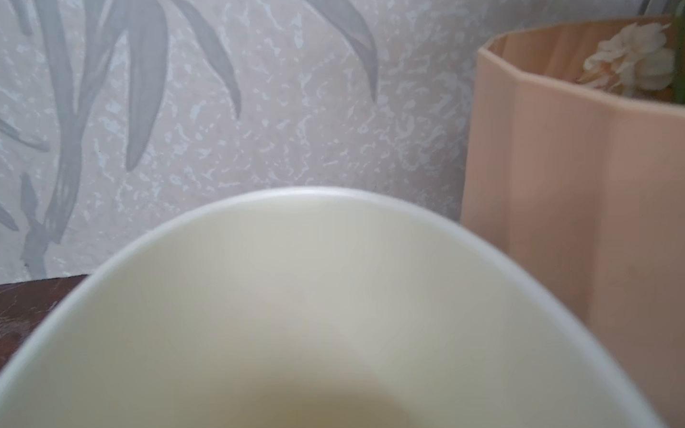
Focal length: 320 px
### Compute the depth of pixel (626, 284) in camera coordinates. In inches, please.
Its depth is about 3.7 in.

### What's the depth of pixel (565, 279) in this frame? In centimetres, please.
That's 11.0 cm.

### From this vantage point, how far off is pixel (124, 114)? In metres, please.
Its depth is about 0.269 m.

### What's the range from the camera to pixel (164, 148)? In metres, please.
I'd estimate 0.290 m.

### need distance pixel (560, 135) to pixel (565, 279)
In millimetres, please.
Around 43 mm.

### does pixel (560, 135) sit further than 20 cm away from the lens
no

